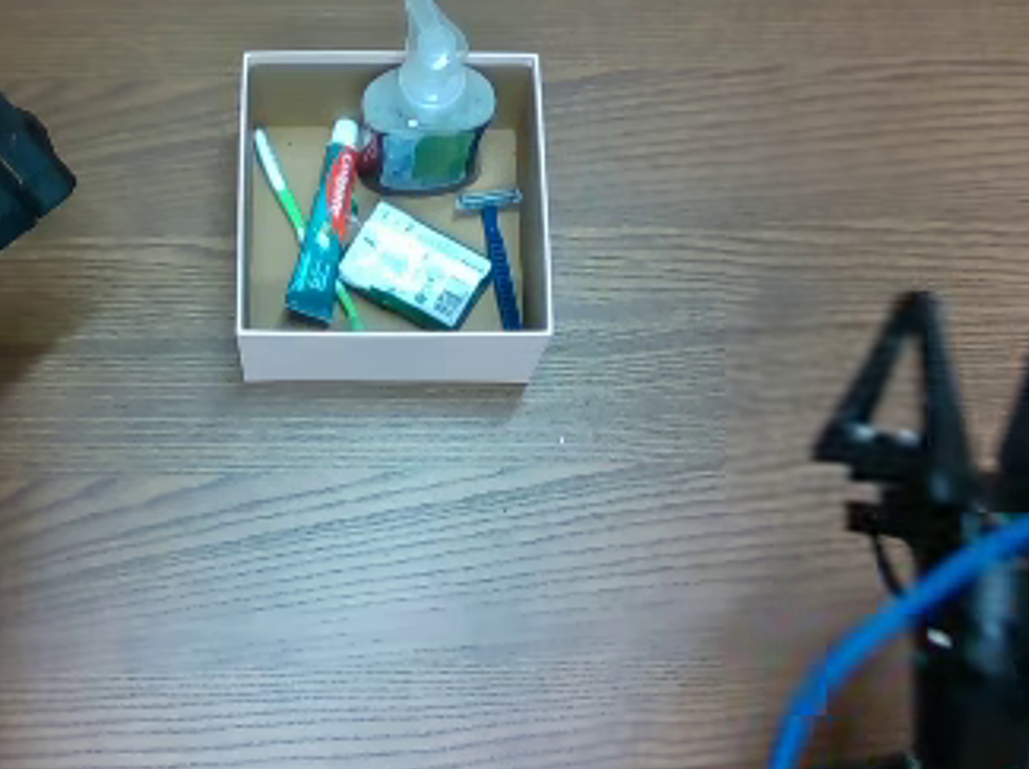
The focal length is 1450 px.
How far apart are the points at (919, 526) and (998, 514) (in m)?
0.030
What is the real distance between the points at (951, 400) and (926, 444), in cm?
2.4
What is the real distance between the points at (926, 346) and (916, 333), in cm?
0.8
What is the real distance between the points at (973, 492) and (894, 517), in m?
0.053
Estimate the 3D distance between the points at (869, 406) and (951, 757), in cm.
14.4
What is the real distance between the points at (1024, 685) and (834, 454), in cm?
11.1
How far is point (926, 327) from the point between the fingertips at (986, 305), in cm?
5.5
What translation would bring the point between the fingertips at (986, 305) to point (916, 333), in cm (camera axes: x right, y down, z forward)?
-4.4, 1.1, -3.4
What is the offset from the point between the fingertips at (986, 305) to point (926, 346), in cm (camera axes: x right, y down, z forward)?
-4.3, 1.6, -4.0
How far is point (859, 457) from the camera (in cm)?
59.0
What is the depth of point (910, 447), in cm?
56.8
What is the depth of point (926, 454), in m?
0.560
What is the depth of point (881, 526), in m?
0.597
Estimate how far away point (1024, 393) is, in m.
0.656
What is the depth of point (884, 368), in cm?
60.3
